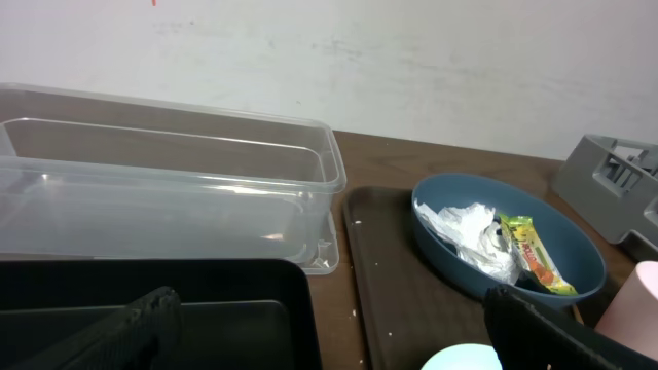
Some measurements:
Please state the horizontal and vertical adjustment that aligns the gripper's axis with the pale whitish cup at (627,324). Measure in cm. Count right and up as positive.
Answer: (+23.8, -14.4)
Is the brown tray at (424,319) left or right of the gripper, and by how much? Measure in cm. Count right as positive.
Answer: +8.3
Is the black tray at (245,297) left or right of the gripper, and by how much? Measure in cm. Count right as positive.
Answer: -7.1
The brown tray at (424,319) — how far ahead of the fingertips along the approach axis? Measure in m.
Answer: 0.144
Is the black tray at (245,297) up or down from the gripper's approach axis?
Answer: down
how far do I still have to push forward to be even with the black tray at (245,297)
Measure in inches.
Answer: 5.4
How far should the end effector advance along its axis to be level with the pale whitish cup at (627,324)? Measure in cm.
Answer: 11.9
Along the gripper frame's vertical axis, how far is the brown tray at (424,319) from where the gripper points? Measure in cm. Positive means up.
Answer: -16.5
